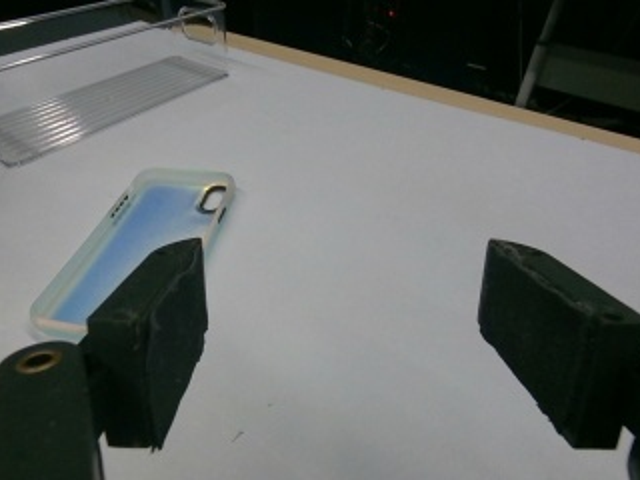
Query: Which has more distance from the camera: the case near (135, 245) or the tray near (75, 77)?
Result: It's the tray.
Query: I'd like the distance from the camera to the point at (477, 219).
Result: 30.7 centimetres.
Query: How distant is the case near (135, 245) from the tray near (75, 77)?
Result: roughly 18.0 centimetres
Query: What is the distance between the camera and the point at (211, 215)?
Result: I'd say 29.7 centimetres.
Query: What depth would a depth sensor at the camera report for the point at (387, 425)?
Result: Roughly 19.3 centimetres from the viewpoint.
Query: The point at (171, 335) vs the point at (481, 179): is the first one nearer the camera? Reply YES or NO.
Result: YES
Query: What's the range from the camera to the point at (419, 163)?
Result: 36.0 centimetres from the camera.
Query: Let me know the depth of the point at (495, 281).
Result: 9.5 centimetres from the camera.
